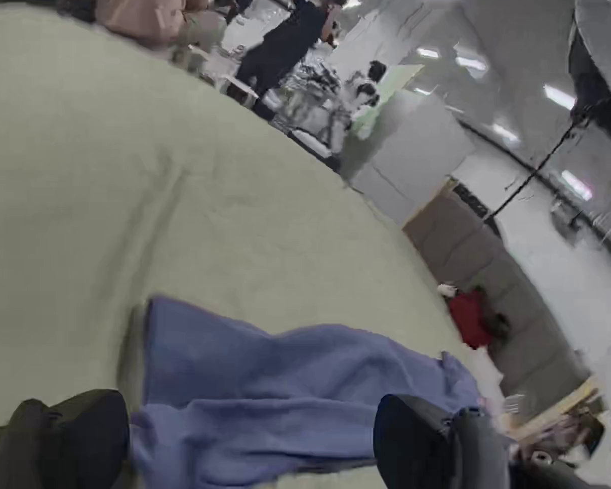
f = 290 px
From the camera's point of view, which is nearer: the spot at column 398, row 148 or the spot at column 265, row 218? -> spot at column 265, row 218
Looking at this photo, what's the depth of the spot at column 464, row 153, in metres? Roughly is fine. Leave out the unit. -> 3.3
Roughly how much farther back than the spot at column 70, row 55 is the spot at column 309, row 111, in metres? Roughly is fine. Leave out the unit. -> 3.4
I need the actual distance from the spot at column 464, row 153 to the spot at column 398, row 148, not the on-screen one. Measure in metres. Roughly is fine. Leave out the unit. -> 1.0
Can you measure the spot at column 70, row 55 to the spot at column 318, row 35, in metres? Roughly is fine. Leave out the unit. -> 2.1
